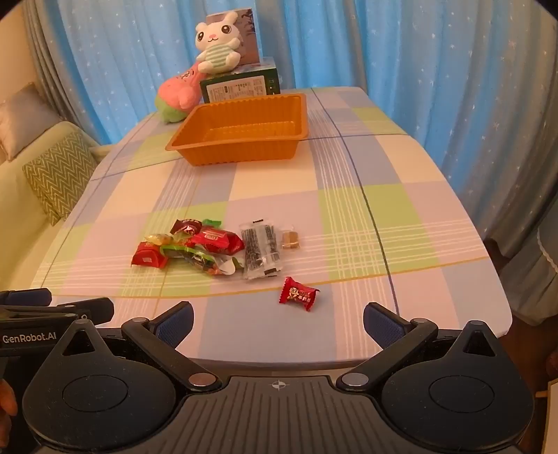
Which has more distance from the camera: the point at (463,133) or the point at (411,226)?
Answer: point at (463,133)
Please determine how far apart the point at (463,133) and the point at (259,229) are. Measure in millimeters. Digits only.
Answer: 1008
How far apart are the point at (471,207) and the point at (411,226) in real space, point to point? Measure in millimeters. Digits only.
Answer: 1032
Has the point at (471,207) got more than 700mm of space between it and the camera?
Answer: Yes.
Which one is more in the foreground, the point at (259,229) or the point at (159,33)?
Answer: point at (259,229)
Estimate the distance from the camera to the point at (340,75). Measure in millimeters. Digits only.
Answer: 805
